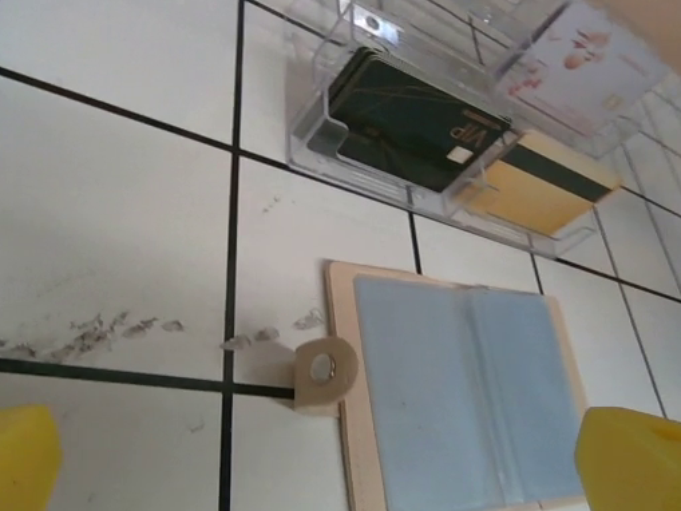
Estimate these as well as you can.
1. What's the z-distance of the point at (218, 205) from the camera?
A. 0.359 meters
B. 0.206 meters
B. 0.206 meters
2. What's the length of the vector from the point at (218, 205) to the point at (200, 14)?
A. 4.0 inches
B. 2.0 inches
A. 4.0 inches
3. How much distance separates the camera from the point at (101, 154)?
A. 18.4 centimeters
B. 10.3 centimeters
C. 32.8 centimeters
A. 18.4 centimeters
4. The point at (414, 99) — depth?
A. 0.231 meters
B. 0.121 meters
A. 0.231 meters
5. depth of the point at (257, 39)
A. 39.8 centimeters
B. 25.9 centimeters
B. 25.9 centimeters
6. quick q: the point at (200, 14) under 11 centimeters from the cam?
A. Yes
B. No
B. No
